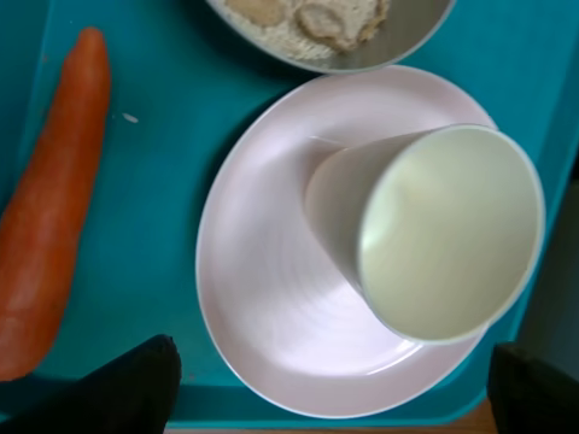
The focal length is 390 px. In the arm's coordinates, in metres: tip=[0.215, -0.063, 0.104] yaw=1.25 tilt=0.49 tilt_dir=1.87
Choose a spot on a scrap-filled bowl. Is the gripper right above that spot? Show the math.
Scrap-filled bowl: pixel (265, 19)
Where the gripper would land: (246, 249)
Error right in the image ≈ 0.010 m
Error up in the image ≈ 0.103 m
Image right, in the arm's axes = (cos(yaw), sin(yaw)) = (cos(1.25), sin(1.25)) = (0.315, 0.949)
Image up, in the arm's axes = (-sin(yaw), cos(yaw)) = (-0.949, 0.315)
Move = error right · image right + error up · image up = 0.010 · (0.315, 0.949) + 0.103 · (-0.949, 0.315) = (-0.095, 0.042) m
Goal = tip + move = (0.215, -0.063) + (-0.095, 0.042) = (0.120, -0.021) m
Length of the move = √((-0.095)² + 0.042²) = 0.104 m
Lined up (within 0.02 m)? 0.104 ≥ 0.02, so no
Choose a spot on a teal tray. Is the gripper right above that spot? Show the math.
Teal tray: pixel (520, 50)
Where the gripper would land: (246, 249)
Error right in the image ≈ 0.169 m
Error up in the image ≈ 0.110 m
Image right, in the arm's axes = (cos(yaw), sin(yaw)) = (cos(1.25), sin(1.25)) = (0.315, 0.949)
Image up, in the arm's axes = (-sin(yaw), cos(yaw)) = (-0.949, 0.315)
Move = error right · image right + error up · image up = 0.169 · (0.315, 0.949) + 0.110 · (-0.949, 0.315) = (-0.051, 0.195) m
Goal = tip + move = (0.215, -0.063) + (-0.051, 0.195) = (0.164, 0.132) m
Length of the move = √((-0.051)² + 0.195²) = 0.202 m
Lined up (within 0.02 m)? 0.202 ≥ 0.02, so no
